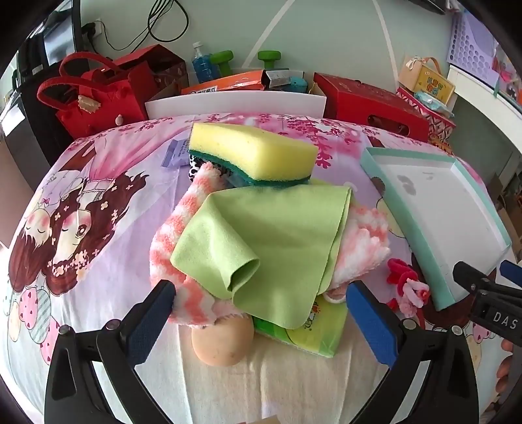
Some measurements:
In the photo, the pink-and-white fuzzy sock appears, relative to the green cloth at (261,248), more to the left.
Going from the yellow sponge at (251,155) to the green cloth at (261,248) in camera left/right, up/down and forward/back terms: 0.6cm to the right, 5.8cm down and 0.8cm forward.
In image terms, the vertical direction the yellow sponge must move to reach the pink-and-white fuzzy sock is down.
